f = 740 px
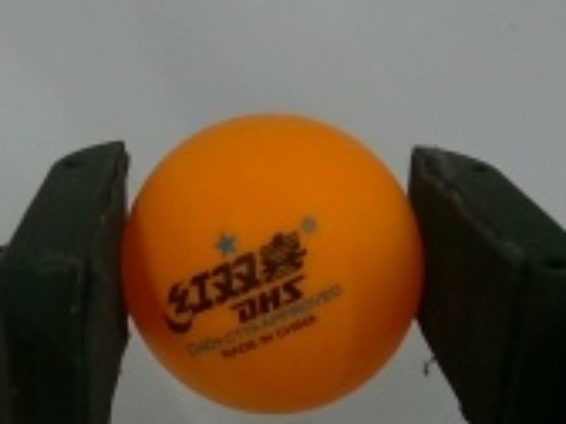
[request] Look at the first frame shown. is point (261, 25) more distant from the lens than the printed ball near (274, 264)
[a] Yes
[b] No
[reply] [a]
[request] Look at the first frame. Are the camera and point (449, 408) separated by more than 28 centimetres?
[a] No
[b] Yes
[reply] [a]
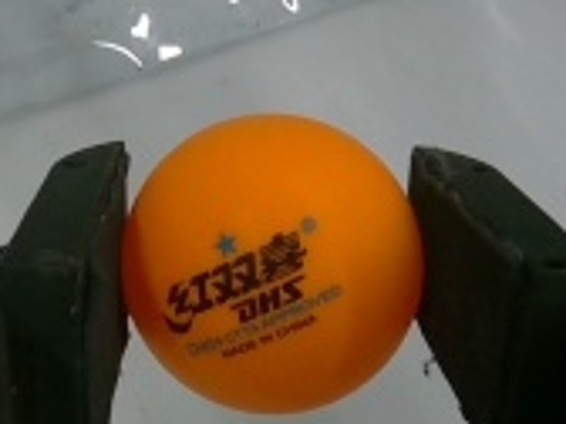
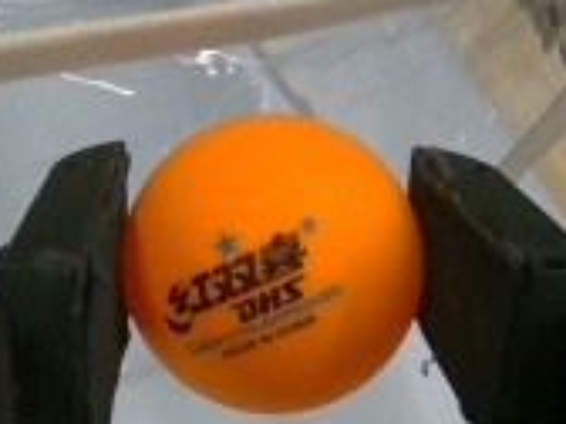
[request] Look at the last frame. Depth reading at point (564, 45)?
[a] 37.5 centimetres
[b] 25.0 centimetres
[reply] [b]
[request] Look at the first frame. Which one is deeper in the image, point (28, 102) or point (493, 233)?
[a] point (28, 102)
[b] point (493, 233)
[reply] [a]
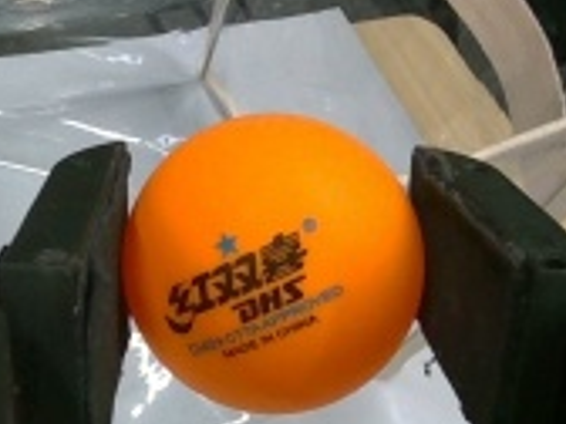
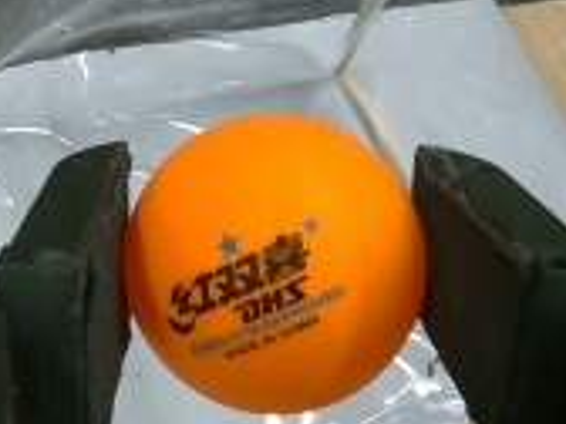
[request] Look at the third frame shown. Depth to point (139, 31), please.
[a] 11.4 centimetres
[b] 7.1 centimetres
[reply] [a]
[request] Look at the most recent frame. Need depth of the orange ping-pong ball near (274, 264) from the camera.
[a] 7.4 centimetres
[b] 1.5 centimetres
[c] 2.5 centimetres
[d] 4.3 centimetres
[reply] [a]
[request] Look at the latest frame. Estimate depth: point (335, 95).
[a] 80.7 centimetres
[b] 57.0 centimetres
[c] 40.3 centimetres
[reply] [c]
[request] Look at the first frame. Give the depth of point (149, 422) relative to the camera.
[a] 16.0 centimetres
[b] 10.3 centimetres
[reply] [a]
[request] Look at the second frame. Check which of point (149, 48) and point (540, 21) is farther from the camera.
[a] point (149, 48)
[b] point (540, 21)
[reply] [b]
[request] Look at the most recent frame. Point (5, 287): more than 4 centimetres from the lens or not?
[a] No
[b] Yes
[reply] [b]
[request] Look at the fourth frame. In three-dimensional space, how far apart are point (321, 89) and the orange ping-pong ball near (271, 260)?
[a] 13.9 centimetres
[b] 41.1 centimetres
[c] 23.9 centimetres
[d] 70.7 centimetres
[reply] [b]
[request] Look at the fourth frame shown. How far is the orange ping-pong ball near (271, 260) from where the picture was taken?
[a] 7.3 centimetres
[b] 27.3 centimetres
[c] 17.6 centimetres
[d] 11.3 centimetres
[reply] [a]
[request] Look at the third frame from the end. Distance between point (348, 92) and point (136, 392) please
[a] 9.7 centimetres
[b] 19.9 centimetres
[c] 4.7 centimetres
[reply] [b]
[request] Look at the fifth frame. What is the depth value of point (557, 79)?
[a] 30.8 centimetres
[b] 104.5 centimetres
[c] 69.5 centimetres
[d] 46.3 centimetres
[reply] [d]
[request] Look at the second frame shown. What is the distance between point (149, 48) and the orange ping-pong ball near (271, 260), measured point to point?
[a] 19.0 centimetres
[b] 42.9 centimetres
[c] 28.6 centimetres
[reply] [a]
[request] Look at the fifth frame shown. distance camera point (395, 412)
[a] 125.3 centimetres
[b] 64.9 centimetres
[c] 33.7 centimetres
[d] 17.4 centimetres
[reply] [c]
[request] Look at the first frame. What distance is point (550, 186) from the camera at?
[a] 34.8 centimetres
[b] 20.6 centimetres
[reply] [b]
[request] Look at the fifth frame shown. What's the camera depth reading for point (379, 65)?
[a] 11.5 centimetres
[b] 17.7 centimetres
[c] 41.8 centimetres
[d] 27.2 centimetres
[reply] [c]
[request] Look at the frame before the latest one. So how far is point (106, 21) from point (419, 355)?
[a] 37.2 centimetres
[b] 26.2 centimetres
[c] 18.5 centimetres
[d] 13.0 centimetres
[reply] [b]
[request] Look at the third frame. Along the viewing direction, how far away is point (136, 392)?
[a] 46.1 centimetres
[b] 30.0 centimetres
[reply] [b]
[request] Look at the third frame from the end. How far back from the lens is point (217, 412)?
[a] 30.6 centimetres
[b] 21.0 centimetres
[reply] [a]
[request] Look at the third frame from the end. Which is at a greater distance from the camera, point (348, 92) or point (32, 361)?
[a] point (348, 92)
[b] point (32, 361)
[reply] [a]
